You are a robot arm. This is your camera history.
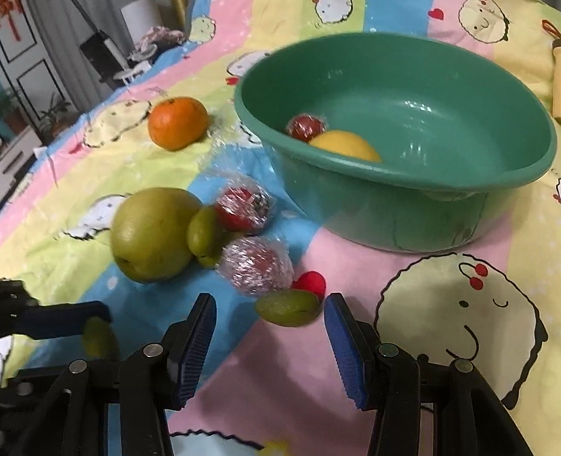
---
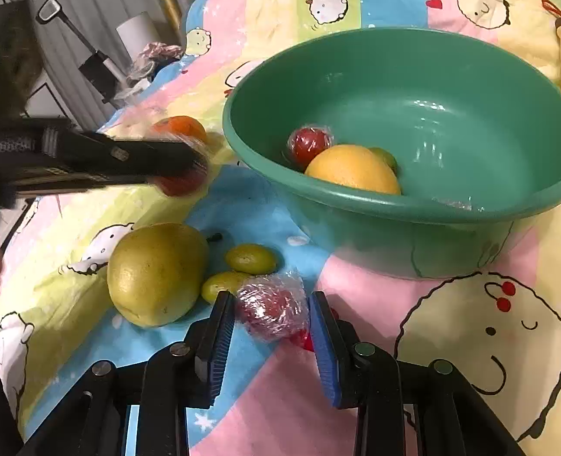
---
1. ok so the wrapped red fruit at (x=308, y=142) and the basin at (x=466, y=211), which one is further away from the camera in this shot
In terms of distance to the camera, between the wrapped red fruit at (x=308, y=142) and the basin at (x=466, y=211) the larger belongs to the wrapped red fruit.
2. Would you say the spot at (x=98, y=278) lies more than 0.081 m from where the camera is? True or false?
true
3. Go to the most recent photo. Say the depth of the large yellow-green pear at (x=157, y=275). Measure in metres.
The estimated depth of the large yellow-green pear at (x=157, y=275) from the camera is 0.118 m.
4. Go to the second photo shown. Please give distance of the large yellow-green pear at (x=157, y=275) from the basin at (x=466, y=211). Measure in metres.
distance from the large yellow-green pear at (x=157, y=275) to the basin at (x=466, y=211) is roughly 0.127 m
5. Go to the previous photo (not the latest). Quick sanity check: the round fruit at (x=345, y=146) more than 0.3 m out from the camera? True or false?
false
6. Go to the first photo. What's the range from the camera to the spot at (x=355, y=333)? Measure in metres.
Seen from the camera, the spot at (x=355, y=333) lies at a depth of 0.087 m.
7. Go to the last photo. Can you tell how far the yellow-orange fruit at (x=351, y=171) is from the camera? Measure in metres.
Along the camera's viewing axis, the yellow-orange fruit at (x=351, y=171) is 0.116 m out.
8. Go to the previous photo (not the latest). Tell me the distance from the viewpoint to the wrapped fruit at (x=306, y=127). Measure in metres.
The wrapped fruit at (x=306, y=127) lies at roughly 0.188 m from the camera.
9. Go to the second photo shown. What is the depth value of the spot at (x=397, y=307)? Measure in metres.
Seen from the camera, the spot at (x=397, y=307) lies at a depth of 0.117 m.
